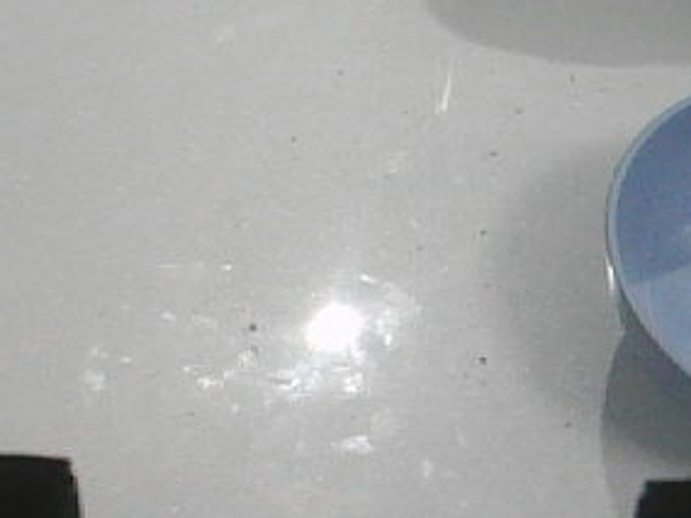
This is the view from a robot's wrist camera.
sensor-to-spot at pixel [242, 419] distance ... 0.38m
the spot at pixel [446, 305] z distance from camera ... 0.41m
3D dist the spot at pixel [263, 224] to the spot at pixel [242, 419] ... 0.08m
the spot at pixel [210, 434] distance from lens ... 0.38m
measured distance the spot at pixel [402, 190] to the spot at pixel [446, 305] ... 0.05m
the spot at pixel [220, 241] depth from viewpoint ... 0.42m
